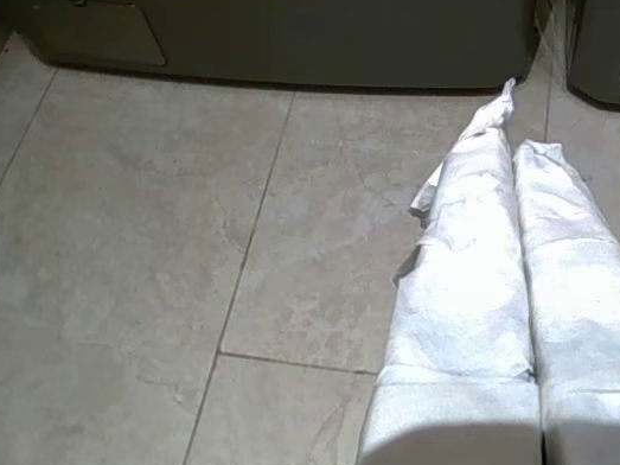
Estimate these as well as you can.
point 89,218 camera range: 1.033 meters.
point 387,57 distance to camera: 0.980 meters.
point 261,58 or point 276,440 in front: Point 276,440.
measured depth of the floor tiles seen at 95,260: 1.003 meters.
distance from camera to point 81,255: 1.008 meters.
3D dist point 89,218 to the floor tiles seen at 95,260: 0.061 meters.
